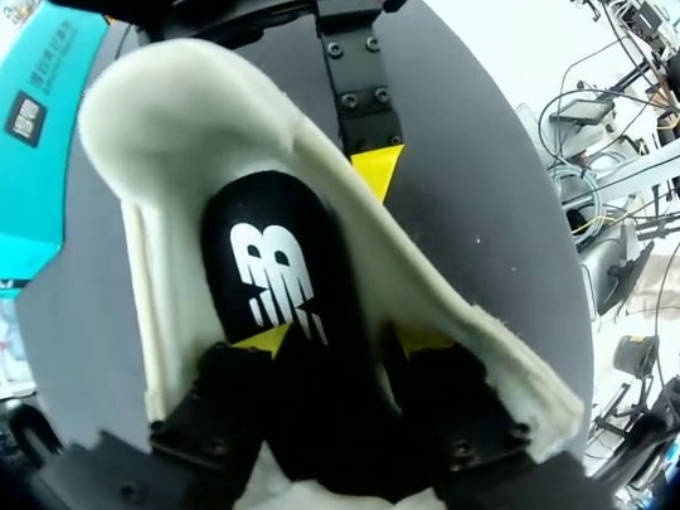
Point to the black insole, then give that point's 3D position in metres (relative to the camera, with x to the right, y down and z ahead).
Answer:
(276, 262), at (-0.026, 0.003, 0.108)

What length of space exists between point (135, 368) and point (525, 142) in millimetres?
333

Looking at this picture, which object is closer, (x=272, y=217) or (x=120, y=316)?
(x=272, y=217)

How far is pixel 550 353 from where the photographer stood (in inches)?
5.30

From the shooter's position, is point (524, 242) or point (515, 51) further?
point (515, 51)

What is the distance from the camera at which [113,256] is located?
147 millimetres

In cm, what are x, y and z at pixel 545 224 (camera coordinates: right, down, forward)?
(14.1, -1.7, 14.0)

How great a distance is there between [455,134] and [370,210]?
119 mm

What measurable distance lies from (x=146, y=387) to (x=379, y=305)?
184 millimetres

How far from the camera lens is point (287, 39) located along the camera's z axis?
15.3 cm

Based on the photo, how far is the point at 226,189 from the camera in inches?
4.01

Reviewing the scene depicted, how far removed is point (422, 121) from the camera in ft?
0.48

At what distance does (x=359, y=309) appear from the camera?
113mm

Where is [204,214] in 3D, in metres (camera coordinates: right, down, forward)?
(-0.057, -0.016, 0.100)

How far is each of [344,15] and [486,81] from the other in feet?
0.49

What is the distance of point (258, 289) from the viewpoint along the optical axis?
107 mm

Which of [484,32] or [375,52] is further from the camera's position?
[484,32]

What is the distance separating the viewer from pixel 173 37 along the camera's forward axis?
0.182 ft
